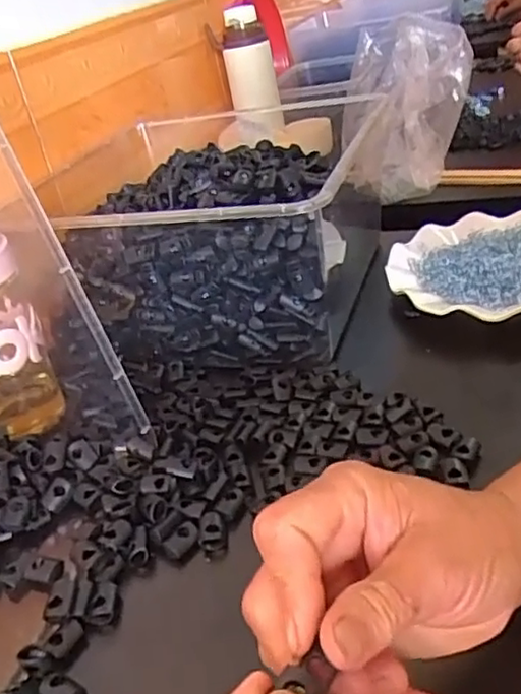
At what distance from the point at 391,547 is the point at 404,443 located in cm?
18.1

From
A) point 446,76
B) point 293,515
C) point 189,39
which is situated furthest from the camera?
point 189,39

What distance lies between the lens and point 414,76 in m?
0.742

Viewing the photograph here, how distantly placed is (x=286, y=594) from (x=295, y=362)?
301 mm

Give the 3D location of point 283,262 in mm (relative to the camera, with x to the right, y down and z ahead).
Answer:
(16, -60, 472)

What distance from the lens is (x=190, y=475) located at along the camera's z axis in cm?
43.2

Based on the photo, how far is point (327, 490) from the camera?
0.253m

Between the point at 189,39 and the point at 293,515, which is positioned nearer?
the point at 293,515

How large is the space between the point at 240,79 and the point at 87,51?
1.075ft

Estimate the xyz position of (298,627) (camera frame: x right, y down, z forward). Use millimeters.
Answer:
(13, 92, 228)

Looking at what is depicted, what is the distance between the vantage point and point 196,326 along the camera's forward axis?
21.11 inches

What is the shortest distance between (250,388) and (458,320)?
0.549ft

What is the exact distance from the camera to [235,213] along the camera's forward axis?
447 mm

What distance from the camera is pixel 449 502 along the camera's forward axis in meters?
0.262

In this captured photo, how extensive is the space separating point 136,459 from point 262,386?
0.109 m

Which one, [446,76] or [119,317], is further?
[446,76]

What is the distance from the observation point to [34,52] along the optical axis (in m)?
0.611

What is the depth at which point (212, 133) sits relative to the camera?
89.3 centimetres

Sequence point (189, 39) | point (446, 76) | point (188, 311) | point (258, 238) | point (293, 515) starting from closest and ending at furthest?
point (293, 515), point (258, 238), point (188, 311), point (446, 76), point (189, 39)

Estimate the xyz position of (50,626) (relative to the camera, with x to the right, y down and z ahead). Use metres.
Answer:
(-0.108, 0.143, 0.357)

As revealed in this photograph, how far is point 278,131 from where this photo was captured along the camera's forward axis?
93.3cm

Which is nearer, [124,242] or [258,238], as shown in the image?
[258,238]

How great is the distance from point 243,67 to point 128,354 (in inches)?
22.16
